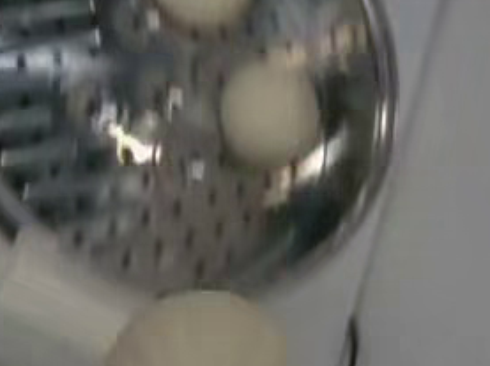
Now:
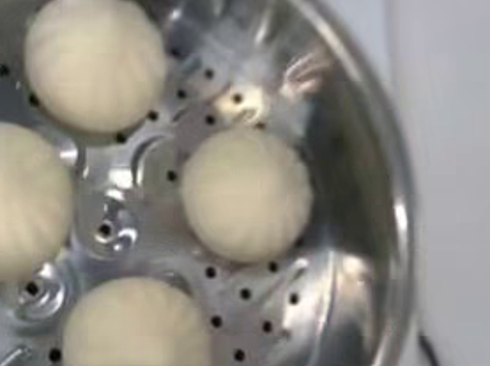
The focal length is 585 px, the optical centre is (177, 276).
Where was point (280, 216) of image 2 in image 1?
[289, 137]
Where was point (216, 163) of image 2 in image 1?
[259, 81]
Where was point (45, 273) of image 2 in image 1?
[106, 106]
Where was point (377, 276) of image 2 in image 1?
[341, 206]
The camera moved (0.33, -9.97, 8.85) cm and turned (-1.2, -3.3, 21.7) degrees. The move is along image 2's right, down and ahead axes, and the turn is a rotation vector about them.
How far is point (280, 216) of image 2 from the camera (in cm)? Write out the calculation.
Same point in image 1: (289, 137)
Lens distortion: small
Corrected for the turn = (289, 137) rotated by (1.2, 3.3, -21.7) degrees = (261, 84)
Shift in y = 84 - 216 = -132 px
Pixels from centre = 84 - 276 = -192 px
Depth = (focal length · move down - pixels from centre · move ahead) / shift = (585 · (-9.97) - (-192) · 8.85) / (-132) = (-5832.45 - (-1699.2)) / (-132) = -4133.25 / (-132) = 31.3 cm
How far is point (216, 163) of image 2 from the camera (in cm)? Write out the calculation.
Same point in image 1: (259, 81)
Lens distortion: small
Corrected for the turn = (259, 81) rotated by (1.2, 3.3, -21.7) degrees = (212, 43)
Shift in y = 43 - 163 = -120 px
Pixels from centre = 43 - 276 = -233 px
Depth = (focal length · move down - pixels from centre · move ahead) / shift = (585 · (-9.97) - (-233) · 8.85) / (-120) = (-5832.45 - (-2062.05)) / (-120) = -3770.4 / (-120) = 31.4 cm
